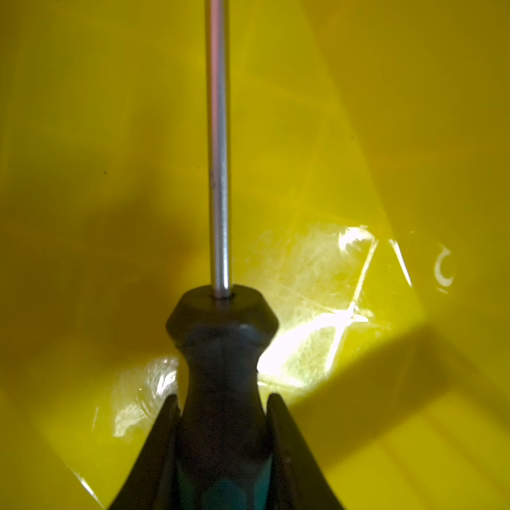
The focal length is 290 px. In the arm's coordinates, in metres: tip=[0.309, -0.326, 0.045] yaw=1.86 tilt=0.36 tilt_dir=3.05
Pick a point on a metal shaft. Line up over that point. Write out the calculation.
Metal shaft: pixel (218, 132)
Spot straight below the gripper: (222, 378)
Gap right in the picture ≈ -0.004 m
Gap up in the picture ≈ 0.080 m
Picture right, in the arm's axes = (cos(yaw), sin(yaw)) = (cos(1.86), sin(1.86)) = (-0.285, 0.958)
Picture up, in the arm's axes = (-sin(yaw), cos(yaw)) = (-0.958, -0.285)
Move = gap right × picture right + gap up × picture up = -0.004 × (-0.285, 0.958) + 0.080 × (-0.958, -0.285) = (-0.075, -0.027) m
New position = tip + move = (0.309, -0.326) + (-0.075, -0.027) = (0.234, -0.353) m
Length of the move = √((-0.075)² + (-0.027)²) = 0.080 m
Lined up before moving (within 0.02 m)? 0.080 ≥ 0.02, so no
